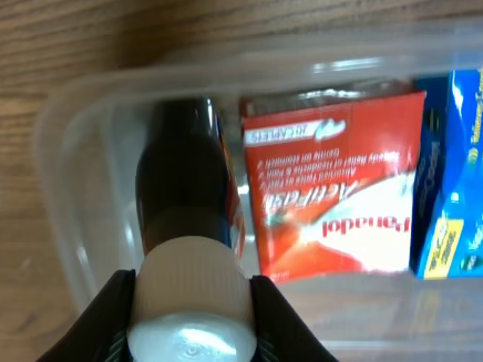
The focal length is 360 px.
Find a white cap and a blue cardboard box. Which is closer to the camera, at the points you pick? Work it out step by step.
White cap: pixel (193, 306), depth ≈ 7.2 cm
Blue cardboard box: pixel (479, 202), depth ≈ 14.9 cm
Depths: 7.2 < 14.9
Closer to the camera: white cap
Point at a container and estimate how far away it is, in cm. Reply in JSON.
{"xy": [380, 318], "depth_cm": 23.2}
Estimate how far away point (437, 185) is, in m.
0.151
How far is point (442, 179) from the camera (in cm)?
14.8
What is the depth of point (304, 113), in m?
0.147
